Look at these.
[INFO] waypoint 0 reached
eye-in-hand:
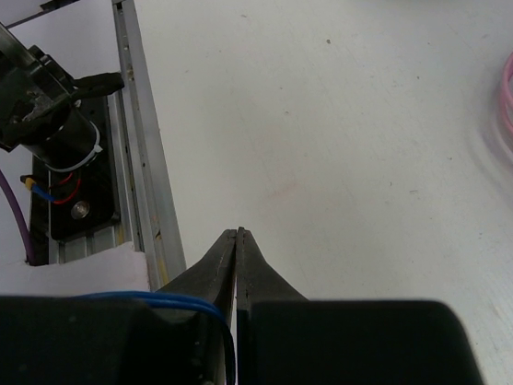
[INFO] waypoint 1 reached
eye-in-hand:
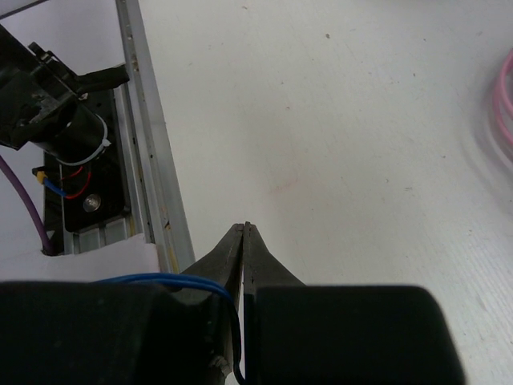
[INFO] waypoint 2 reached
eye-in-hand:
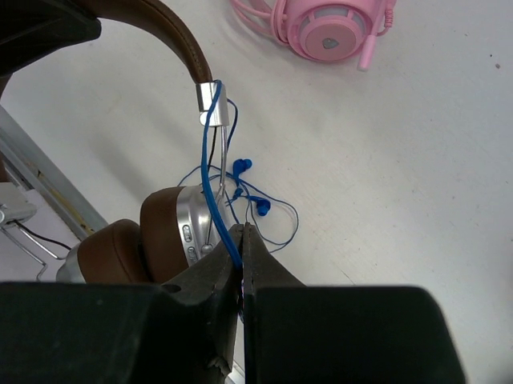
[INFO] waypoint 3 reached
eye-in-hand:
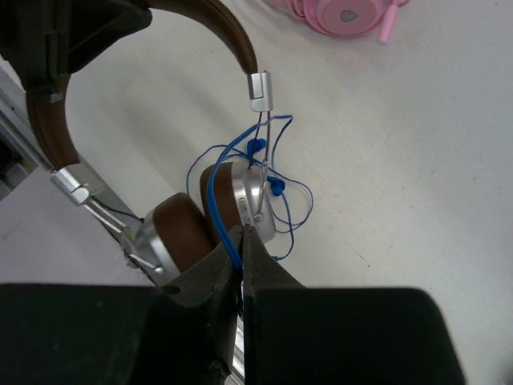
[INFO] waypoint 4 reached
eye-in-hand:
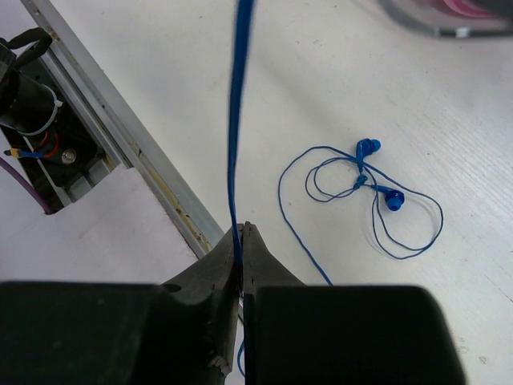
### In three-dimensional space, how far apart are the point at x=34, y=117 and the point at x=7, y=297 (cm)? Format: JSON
{"estimate_cm": 40.1}

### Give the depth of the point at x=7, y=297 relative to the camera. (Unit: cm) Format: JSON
{"estimate_cm": 3.4}

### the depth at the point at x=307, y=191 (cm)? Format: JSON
{"estimate_cm": 30.7}

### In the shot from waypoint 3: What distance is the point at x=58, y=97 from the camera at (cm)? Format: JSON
{"estimate_cm": 18.4}

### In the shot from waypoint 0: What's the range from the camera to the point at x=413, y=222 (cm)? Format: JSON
{"estimate_cm": 29.0}

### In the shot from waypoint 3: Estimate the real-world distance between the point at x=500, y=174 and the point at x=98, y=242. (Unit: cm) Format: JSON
{"estimate_cm": 47.4}

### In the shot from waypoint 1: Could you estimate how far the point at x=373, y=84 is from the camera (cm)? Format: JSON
{"estimate_cm": 32.1}

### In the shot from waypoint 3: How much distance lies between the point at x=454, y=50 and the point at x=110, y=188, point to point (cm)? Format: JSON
{"estimate_cm": 44.1}

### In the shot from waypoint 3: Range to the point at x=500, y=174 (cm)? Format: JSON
{"estimate_cm": 35.6}

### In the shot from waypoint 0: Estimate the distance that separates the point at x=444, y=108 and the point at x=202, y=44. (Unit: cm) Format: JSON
{"estimate_cm": 28.2}

